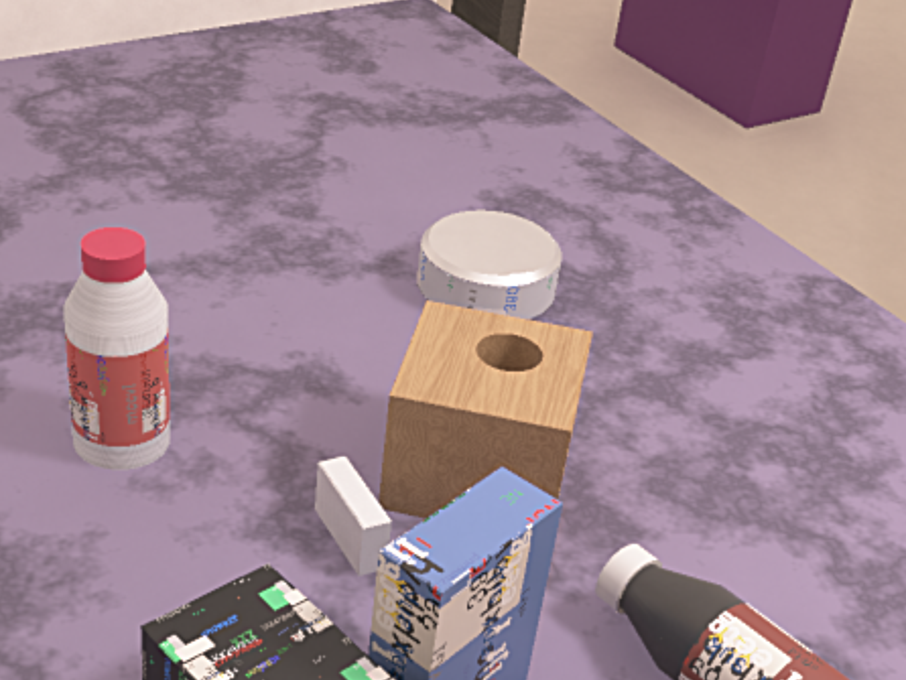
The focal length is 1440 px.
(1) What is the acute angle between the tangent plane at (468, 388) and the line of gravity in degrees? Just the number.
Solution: 90
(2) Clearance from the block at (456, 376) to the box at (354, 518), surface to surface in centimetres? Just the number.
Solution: 1.6
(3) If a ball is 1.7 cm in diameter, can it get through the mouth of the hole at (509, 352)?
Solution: yes
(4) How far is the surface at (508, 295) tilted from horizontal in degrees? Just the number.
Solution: 89
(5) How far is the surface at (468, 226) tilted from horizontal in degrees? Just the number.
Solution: 0
